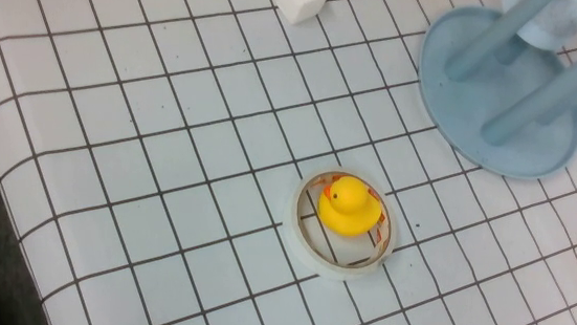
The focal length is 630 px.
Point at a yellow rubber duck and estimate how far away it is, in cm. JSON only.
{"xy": [349, 209], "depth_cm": 47.8}
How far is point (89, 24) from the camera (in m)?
0.494
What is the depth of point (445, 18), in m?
0.606
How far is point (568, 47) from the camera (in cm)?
65.6
